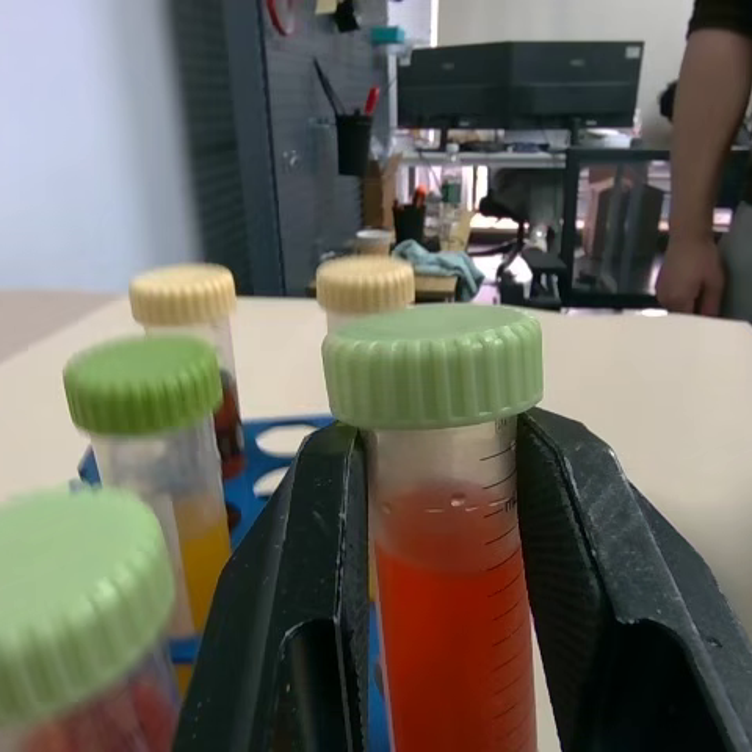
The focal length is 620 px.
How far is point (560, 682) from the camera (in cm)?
7.0
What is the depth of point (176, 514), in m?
0.154
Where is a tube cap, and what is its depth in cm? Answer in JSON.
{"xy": [426, 367], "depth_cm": 7.9}
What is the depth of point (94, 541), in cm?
8.7
